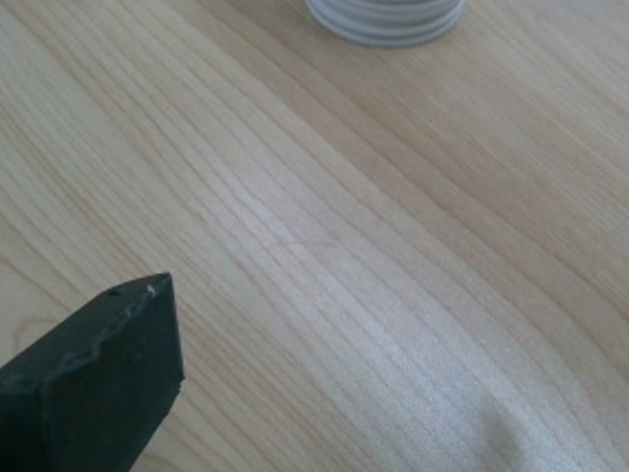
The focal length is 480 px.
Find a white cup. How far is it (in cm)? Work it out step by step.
Location: (385, 23)
Opposite edges: (321, 23), (455, 23)
Size in the image = 455 - 321 = 134 px
Physical size ≈ 5.8 cm
Distance = focal length * physical size / size in the image = 480 * 5.8 / 134 = 20.8 cm
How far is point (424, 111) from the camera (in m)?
0.186
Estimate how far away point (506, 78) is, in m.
0.198
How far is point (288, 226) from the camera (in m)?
0.158
